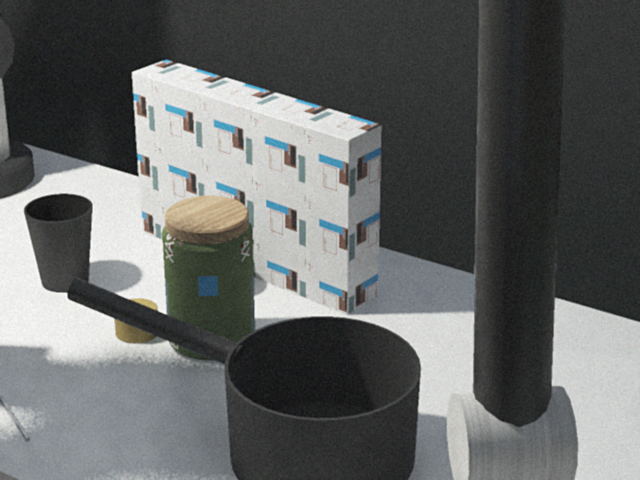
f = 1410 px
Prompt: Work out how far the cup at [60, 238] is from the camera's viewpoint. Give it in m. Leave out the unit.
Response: 1.49

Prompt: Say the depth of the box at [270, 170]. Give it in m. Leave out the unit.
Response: 1.48

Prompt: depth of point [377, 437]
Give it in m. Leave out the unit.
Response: 1.17

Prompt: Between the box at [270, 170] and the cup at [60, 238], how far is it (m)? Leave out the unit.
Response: 0.23

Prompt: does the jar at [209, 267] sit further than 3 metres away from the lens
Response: nope

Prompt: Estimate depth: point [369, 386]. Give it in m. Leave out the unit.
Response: 1.31

